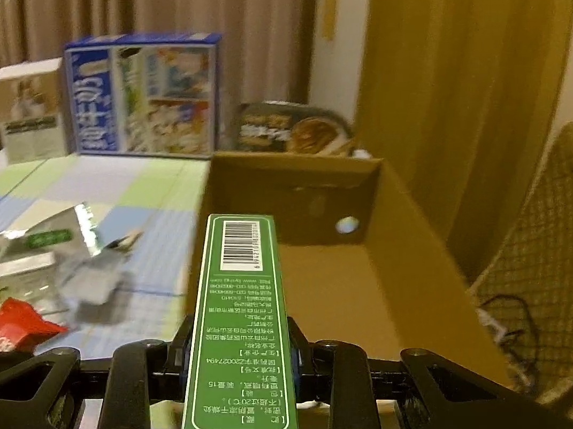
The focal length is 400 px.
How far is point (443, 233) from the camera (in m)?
0.90
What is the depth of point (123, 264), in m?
0.48
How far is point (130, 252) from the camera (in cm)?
51.0
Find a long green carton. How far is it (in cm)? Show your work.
Position in the image: (242, 326)
Edge pixels: (193, 325), (288, 325)
Size in pixels = 288 - 193 = 95 px
True size: about 2.7 cm
Depth = focal length * true size / size in pixels = 400 * 2.7 / 95 = 11.4 cm
